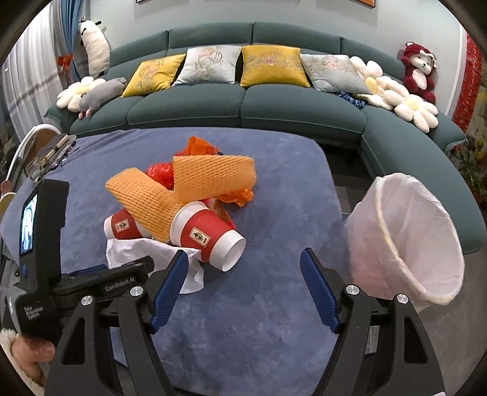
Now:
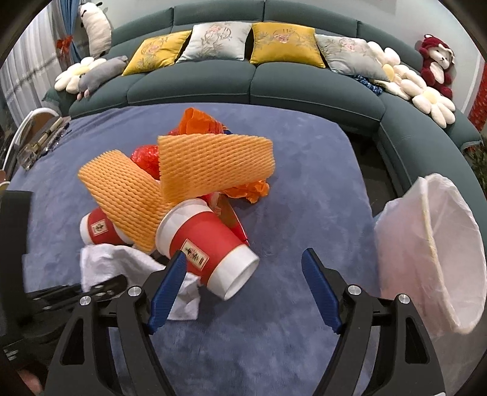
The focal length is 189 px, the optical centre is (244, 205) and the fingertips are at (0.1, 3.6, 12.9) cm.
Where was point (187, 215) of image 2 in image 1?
[193, 211]
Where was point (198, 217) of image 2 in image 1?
[200, 212]
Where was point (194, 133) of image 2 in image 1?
[197, 154]
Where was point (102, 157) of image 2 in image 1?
[123, 172]
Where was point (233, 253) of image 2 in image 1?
[226, 234]
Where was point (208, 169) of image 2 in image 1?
[207, 179]
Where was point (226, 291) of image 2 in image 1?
[222, 263]
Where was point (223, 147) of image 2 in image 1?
[217, 164]
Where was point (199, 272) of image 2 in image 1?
[204, 249]
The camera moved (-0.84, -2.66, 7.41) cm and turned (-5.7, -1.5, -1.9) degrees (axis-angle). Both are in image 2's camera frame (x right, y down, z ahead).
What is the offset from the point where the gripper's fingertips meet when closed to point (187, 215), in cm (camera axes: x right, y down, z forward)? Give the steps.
Match in image 1: (193, 211)
Lens distortion: small
With the camera's turn undone = (193, 211) rotated by (5.7, 1.5, 1.9) degrees = (198, 191)
Disparity in y = 191 - 215 = -24 px
Pixels from centre = 191 - 205 = -14 px
Depth = (focal length * move down - pixels from centre * move ahead) / disparity = (189 * (-2.66) - (-14) * 7.41) / (-24) = (-502.74 - (-103.74)) / (-24) = -399 / (-24) = 16.6 cm
Right of the camera ~ -5.2 cm
Down from the camera ~ 0.9 cm
Offset = (right, down, depth) - fingertips = (-5.2, 0.9, 16.6) - (0.1, 3.6, 12.9) = (-5.3, -2.7, 3.7) cm
Would closing now pinch that exact spot? no
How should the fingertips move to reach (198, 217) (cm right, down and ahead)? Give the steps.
Match in image 1: (200, 212)
Lens distortion: small
With the camera's turn undone = (200, 212) rotated by (5.7, 1.5, 1.9) degrees = (205, 192)
Disparity in y = 192 - 217 = -25 px
Pixels from centre = 192 - 205 = -13 px
Depth = (focal length * move down - pixels from centre * move ahead) / disparity = (189 * (-2.66) - (-13) * 7.41) / (-25) = (-502.74 - (-96.33)) / (-25) = -406.41 / (-25) = 16.3 cm
Right of the camera = (x - centre x) * depth / focal length = (198 - 244) * 16.3 / 189 = -4.0 cm
Down from the camera = (y - centre y) * depth / focal length = (217 - 205) * 16.3 / 189 = 1.0 cm
Offset = (right, down, depth) - fingertips = (-4.0, 1.0, 16.3) - (0.1, 3.6, 12.9) = (-4.1, -2.6, 3.4) cm
Would closing now pinch that exact spot? no
